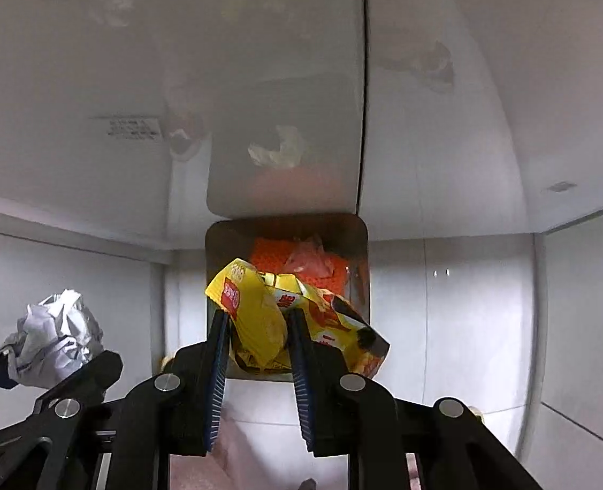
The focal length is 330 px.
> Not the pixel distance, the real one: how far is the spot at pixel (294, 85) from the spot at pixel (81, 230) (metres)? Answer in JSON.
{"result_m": 0.463}
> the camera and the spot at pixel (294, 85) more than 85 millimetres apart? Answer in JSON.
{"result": true}
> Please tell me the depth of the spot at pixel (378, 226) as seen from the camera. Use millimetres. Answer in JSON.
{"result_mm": 495}
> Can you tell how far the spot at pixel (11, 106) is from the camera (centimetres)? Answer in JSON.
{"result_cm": 10.7}
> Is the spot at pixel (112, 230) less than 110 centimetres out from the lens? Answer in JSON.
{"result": true}
